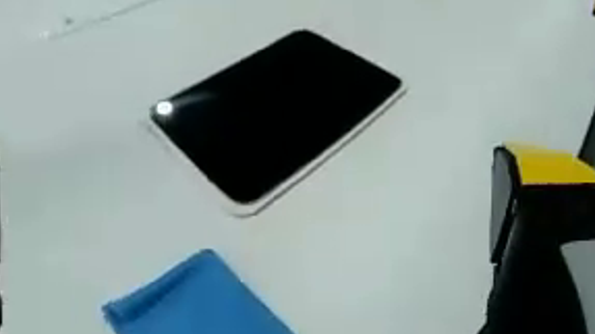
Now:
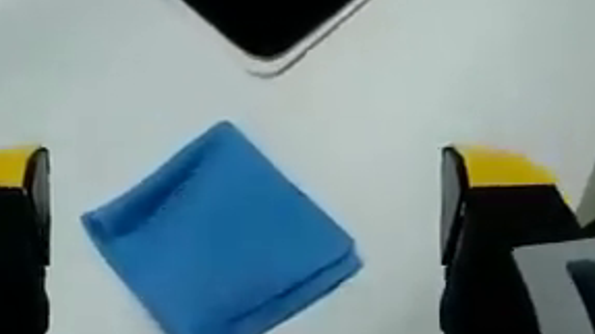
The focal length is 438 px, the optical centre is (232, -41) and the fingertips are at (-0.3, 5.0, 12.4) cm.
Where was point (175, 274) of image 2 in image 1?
out of view
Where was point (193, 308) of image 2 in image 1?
out of view
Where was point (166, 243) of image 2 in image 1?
[161, 327]
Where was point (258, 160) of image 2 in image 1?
[230, 277]
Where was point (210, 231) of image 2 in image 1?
[192, 321]
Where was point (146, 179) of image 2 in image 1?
[149, 284]
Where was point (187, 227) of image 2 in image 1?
[176, 317]
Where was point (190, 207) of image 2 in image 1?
[179, 305]
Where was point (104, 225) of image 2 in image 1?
[118, 313]
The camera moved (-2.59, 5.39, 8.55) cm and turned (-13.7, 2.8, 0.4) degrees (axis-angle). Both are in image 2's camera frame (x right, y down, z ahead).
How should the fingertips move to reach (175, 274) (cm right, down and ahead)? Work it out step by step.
Match in image 1: out of view, so can't triangulate
Depth ~ 15.8 cm
Right of the camera ~ -2.6 cm
Down from the camera ~ 14.1 cm
From the fingertips = (right, down, depth) - fingertips = (-2.6, 14.1, 15.8) - (-0.3, 5.0, 12.4) = (-2.3, 9.1, 3.4) cm
If I closed now, would that point be between the fingertips? no
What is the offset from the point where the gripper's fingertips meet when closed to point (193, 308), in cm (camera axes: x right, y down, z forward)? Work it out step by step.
Match in image 1: out of view, so can't triangulate
Depth ~ 14.4 cm
Right of the camera ~ -1.7 cm
Down from the camera ~ 15.0 cm
From the fingertips = (right, down, depth) - fingertips = (-1.7, 15.0, 14.4) - (-0.3, 5.0, 12.4) = (-1.4, 10.0, 2.0) cm
If I closed now, would that point be between the fingertips? no
